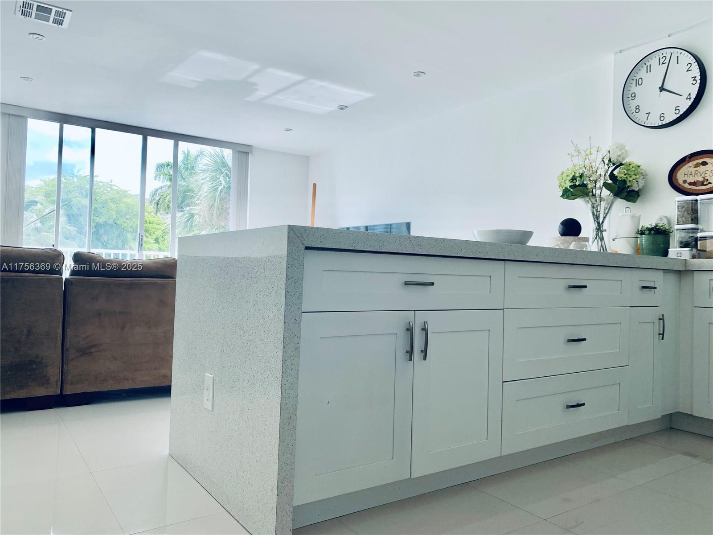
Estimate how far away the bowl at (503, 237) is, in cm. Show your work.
Edge pixels: (473, 233), (531, 237)
Actual size ~ 27.8 cm
Size in pixels = sqrt((531 - 473)**2 + (237 - 233)**2) = 58 px
Focal length ~ 540 px
Depth = focal length * actual size / size in pixels = 540 * 27.8 / 58 = 258.8 cm
